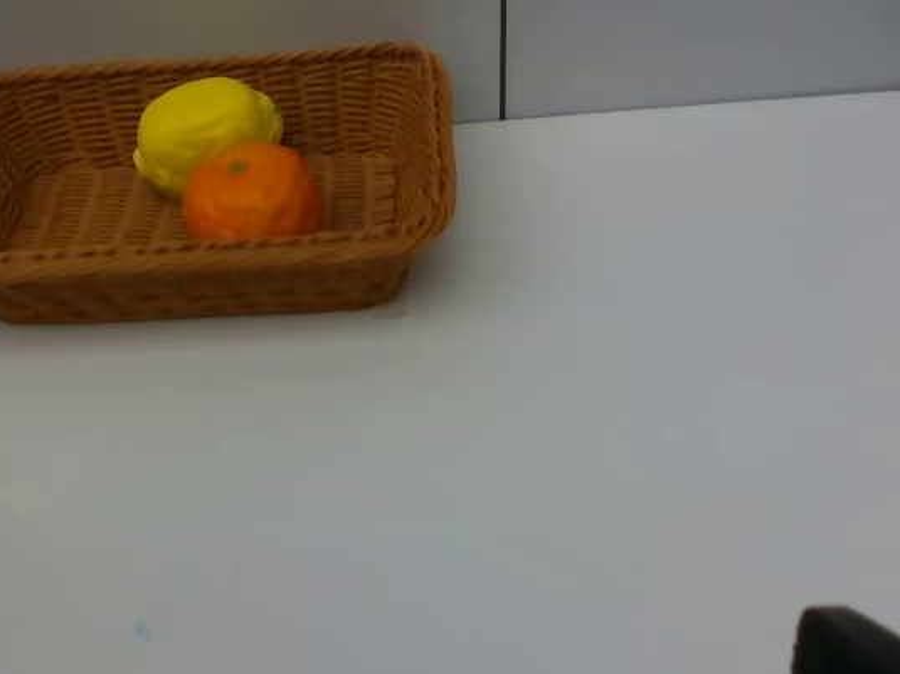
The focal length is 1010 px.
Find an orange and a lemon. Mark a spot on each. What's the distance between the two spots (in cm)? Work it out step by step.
Orange: pixel (254, 189), depth ≈ 53.0 cm
Lemon: pixel (211, 115), depth ≈ 56.7 cm
Difference across the image ≈ 5.6 cm
Depth difference = 56.7 - 53.0 = 3.7 cm
Total distance = √(difference across the image² + depth difference²) = √(5.6² + 3.7²) = 6.7 cm
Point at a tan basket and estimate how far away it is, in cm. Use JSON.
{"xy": [27, 214], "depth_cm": 63.4}
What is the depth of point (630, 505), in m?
0.46
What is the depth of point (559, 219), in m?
0.60
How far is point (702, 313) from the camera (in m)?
0.53
